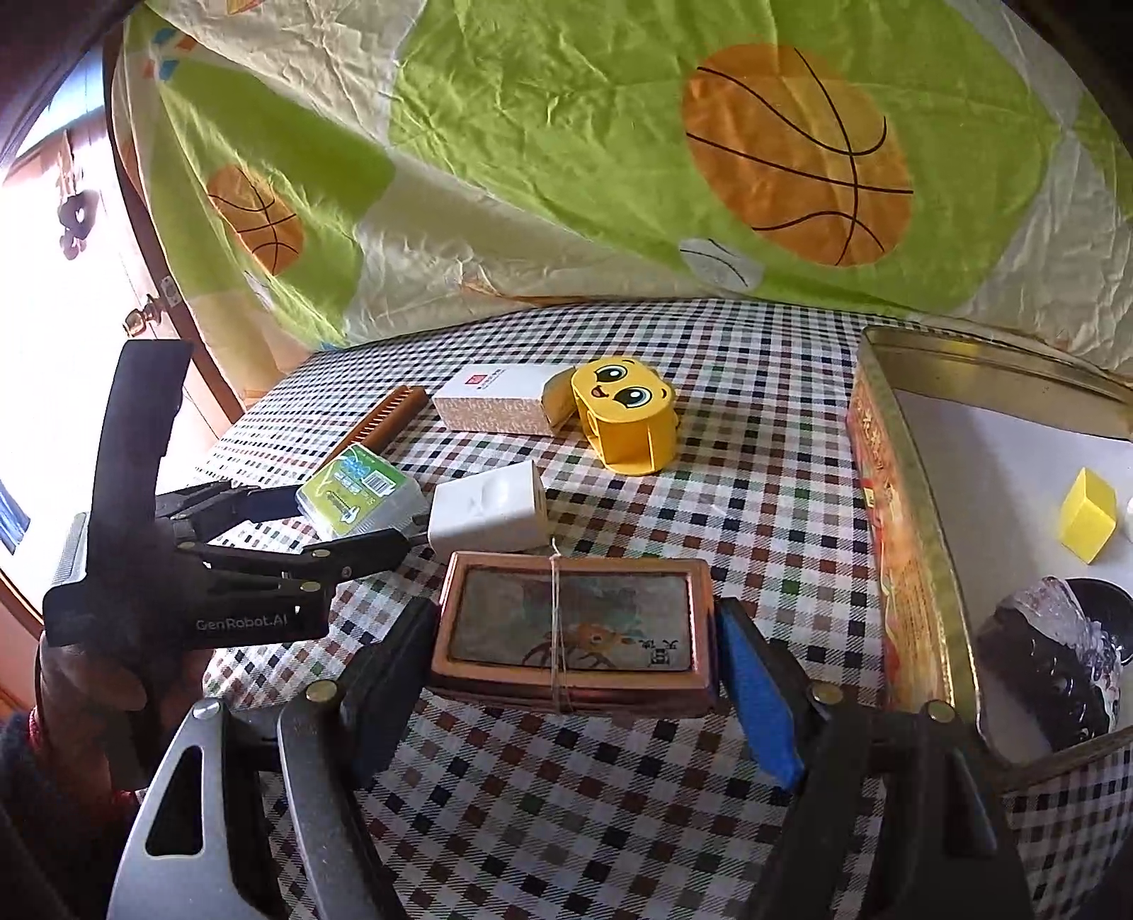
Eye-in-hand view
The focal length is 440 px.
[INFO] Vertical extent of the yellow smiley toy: 3.1 cm
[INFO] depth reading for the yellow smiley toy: 18.5 cm
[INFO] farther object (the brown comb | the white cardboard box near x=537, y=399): the brown comb
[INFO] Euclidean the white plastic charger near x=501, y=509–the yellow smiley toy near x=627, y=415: 6.7 cm
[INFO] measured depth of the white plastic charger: 17.3 cm
